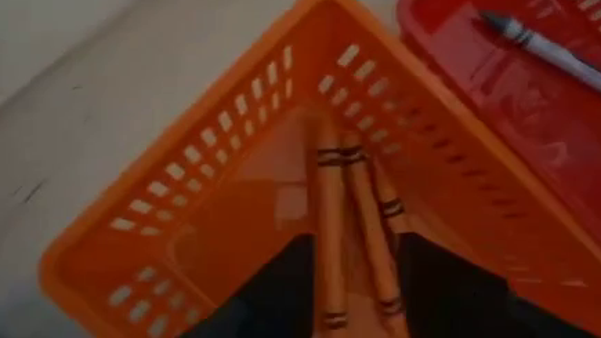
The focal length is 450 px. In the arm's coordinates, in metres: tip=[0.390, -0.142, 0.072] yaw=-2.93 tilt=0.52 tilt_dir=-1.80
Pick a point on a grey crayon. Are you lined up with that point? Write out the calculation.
Grey crayon: pixel (561, 62)
Where the gripper would land: (304, 241)
Offset right in the picture ≈ 0.112 m
Offset up in the picture ≈ 0.077 m
Picture right, in the arm's axes = (cos(yaw), sin(yaw)) = (cos(-2.93), sin(-2.93)) = (-0.978, -0.210)
Picture up, in the arm's axes = (-sin(yaw), cos(yaw)) = (0.210, -0.978)
Move = offset right · picture right + offset up · picture up = 0.112 · (-0.978, -0.210) + 0.077 · (0.210, -0.978) = (-0.093, -0.099) m
Target = tip + move = (0.390, -0.142) + (-0.093, -0.099) = (0.297, -0.241) m
Distance to move = √((-0.093)² + (-0.099)²) = 0.136 m
Lined up (within 0.02 m)? 0.136 ≥ 0.02, so no
